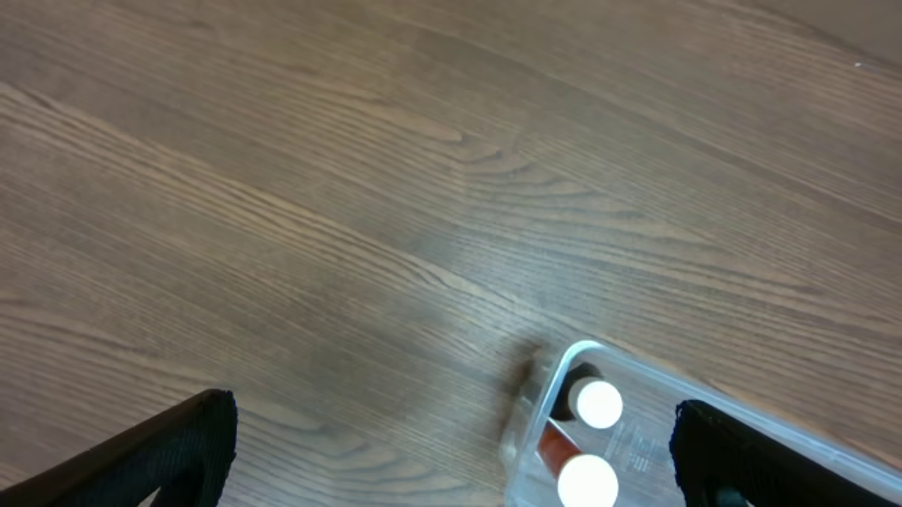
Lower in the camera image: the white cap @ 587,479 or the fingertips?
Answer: the white cap @ 587,479
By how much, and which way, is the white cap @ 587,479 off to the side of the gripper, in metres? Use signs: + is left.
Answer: -0.077
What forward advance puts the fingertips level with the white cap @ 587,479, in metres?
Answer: 0.106
